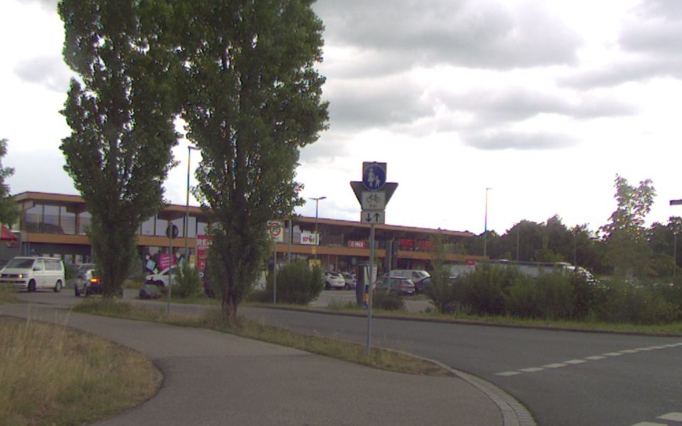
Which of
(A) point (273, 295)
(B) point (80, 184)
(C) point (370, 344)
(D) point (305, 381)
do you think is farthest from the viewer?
(A) point (273, 295)

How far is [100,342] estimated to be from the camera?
12.1 meters

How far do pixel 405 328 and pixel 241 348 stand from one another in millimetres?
6841

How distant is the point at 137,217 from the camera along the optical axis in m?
22.7

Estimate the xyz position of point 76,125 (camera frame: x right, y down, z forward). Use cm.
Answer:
(-855, -274, 2329)

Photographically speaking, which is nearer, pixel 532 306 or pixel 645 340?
pixel 645 340

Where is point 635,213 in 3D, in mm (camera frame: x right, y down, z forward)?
(10185, 78, 26688)

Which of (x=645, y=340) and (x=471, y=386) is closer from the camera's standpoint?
(x=471, y=386)

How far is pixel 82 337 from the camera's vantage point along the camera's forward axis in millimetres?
13053

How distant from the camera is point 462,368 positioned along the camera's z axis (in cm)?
1148

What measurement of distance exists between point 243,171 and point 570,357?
809 cm

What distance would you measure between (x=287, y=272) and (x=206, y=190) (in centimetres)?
1337

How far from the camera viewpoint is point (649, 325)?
20.6 metres

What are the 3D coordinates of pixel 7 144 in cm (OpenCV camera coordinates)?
(-1560, -313, 3332)

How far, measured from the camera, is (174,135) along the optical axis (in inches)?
941

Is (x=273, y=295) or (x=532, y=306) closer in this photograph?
(x=532, y=306)

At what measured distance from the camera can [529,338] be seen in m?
16.3

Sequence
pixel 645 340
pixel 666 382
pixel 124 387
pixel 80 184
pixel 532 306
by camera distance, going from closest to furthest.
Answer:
pixel 124 387, pixel 666 382, pixel 645 340, pixel 80 184, pixel 532 306

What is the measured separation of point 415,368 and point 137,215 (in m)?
14.4

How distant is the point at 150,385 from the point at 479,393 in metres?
3.98

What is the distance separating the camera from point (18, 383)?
278 inches

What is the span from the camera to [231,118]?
16470 millimetres

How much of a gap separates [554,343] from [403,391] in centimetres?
752
